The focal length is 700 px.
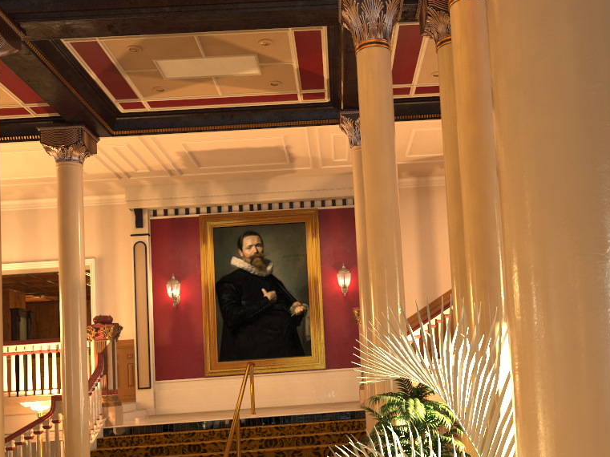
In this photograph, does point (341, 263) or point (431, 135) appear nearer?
point (431, 135)

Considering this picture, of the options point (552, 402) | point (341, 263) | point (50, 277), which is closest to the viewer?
point (552, 402)

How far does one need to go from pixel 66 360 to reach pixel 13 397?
1.92 meters

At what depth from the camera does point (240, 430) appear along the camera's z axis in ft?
34.1

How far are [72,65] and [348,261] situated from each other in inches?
290

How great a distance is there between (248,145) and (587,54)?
12.0m

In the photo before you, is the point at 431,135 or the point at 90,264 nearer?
the point at 431,135

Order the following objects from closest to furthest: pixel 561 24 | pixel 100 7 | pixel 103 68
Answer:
pixel 561 24 < pixel 100 7 < pixel 103 68

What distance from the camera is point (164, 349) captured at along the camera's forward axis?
1481cm

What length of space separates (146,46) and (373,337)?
4745 mm

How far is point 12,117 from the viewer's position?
36.0 ft

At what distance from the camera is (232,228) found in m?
15.3

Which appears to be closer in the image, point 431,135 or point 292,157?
point 431,135

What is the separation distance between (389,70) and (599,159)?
20.7 feet

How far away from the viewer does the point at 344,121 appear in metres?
10.4

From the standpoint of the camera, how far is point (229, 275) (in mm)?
15048

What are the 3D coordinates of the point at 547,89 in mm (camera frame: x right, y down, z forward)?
(412, -236, 1204)

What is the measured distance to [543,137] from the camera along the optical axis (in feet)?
3.92

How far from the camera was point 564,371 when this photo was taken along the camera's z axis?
1.11 meters

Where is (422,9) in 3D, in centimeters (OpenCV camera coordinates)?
(119, -223, 748)

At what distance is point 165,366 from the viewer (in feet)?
48.3

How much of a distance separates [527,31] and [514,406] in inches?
26.4

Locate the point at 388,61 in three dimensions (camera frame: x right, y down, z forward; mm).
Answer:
(830, -1658, 7259)
